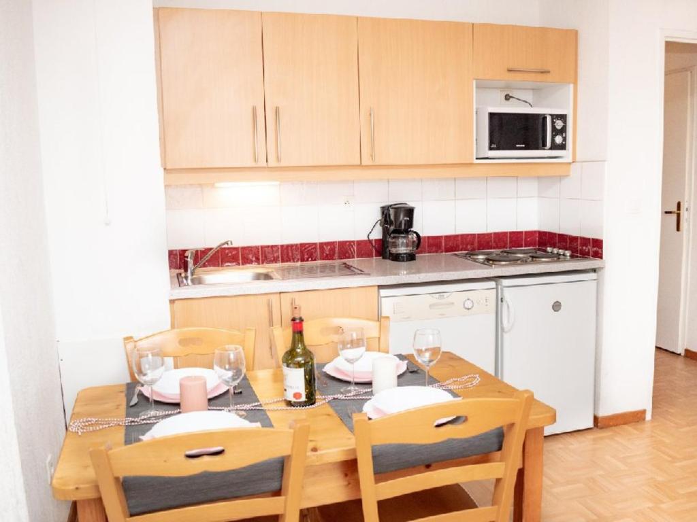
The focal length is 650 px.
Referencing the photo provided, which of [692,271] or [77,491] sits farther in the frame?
[692,271]

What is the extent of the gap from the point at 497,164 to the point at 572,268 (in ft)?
2.17

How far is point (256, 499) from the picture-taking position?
1315mm

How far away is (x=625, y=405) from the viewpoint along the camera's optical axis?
350 centimetres

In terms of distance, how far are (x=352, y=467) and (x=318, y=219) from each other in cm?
217

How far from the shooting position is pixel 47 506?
2264 millimetres

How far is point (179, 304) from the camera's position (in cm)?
281

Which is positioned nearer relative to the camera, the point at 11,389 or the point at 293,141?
the point at 11,389

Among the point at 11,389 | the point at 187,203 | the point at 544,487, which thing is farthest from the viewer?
the point at 187,203

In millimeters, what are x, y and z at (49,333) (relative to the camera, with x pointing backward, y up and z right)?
(-2521, -281, -1161)

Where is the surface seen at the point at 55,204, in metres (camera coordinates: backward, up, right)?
(-2.59, 0.22, -1.17)

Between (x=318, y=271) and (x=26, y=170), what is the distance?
1.43 meters

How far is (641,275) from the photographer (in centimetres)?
345

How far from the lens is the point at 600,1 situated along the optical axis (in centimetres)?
325

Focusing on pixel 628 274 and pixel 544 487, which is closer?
pixel 544 487

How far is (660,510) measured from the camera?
2.62 m

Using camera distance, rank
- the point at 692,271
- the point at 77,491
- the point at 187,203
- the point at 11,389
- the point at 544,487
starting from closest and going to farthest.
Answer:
the point at 77,491 → the point at 11,389 → the point at 544,487 → the point at 187,203 → the point at 692,271

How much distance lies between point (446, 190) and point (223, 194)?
127cm

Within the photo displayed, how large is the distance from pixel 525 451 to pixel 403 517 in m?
0.35

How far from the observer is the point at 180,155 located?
2.90 metres

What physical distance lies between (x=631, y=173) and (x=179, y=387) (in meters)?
2.62

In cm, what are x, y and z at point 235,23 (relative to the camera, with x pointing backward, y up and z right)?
(-290, 106, -50)

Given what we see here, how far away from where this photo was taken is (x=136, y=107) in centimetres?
266
